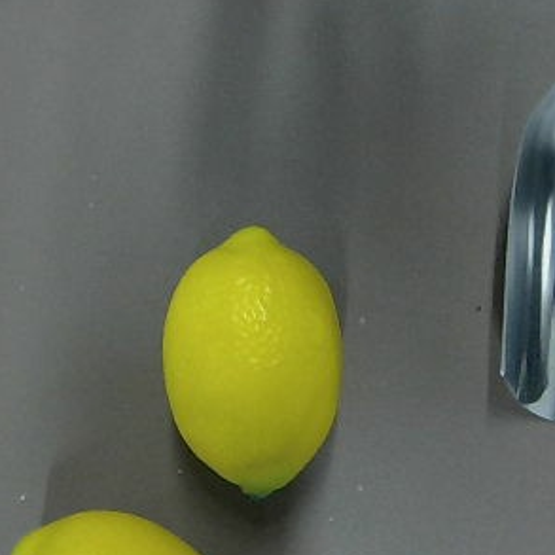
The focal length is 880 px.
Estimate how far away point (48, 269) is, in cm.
36.5
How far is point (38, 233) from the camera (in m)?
0.37
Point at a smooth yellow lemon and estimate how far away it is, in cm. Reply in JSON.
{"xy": [250, 343], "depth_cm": 28.9}
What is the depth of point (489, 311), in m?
0.34
